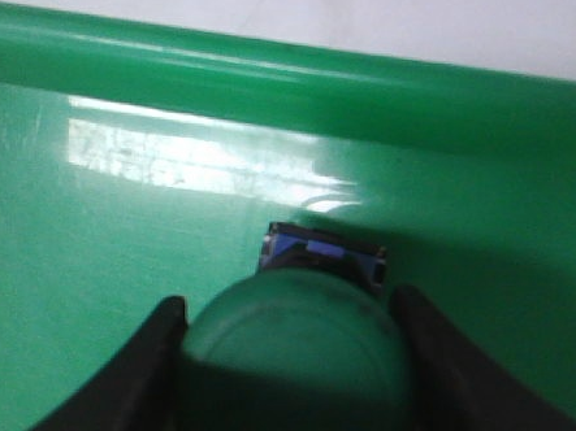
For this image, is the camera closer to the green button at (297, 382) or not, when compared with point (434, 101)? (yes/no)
yes
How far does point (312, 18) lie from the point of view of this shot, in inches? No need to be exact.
7 inches
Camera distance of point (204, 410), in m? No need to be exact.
0.10 meters
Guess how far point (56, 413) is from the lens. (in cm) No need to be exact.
8 centimeters
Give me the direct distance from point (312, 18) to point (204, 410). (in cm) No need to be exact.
11 centimeters
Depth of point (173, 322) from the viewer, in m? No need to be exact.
0.10 meters
